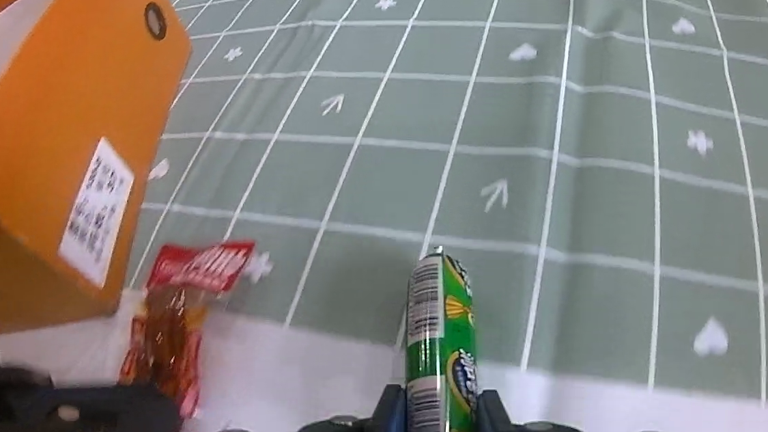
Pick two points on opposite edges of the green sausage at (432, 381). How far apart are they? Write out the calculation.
True size ~ 2.0 cm
Edges: (404, 382), (475, 380)
Size in pixels = sqrt((475 - 404)**2 + (382 - 380)**2) = 71 px
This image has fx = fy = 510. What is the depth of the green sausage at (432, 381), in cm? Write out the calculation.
Distance = focal length * true size / size in pixels = 510 * 2.0 / 71 = 14.4 cm
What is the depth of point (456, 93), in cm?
24.9
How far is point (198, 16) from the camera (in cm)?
33.6
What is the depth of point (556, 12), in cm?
27.3
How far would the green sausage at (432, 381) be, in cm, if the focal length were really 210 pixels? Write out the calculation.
Distance = focal length * true size / size in pixels = 210 * 2.0 / 71 = 5.9 cm
